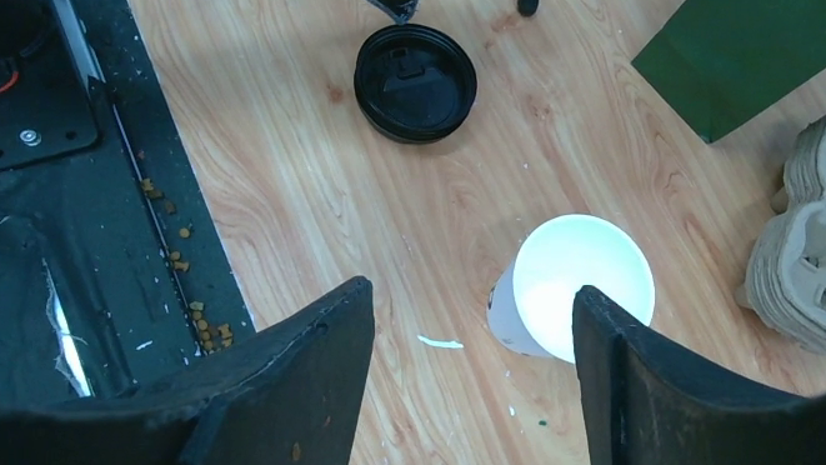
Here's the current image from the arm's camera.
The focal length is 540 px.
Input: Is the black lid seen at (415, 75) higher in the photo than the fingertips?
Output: Yes.
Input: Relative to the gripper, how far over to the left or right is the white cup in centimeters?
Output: 5.5 centimetres right.
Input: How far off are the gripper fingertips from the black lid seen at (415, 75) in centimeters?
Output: 30.9 centimetres.
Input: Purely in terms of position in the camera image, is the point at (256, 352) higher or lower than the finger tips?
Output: Lower.
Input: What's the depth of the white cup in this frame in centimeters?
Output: 31.6 centimetres.
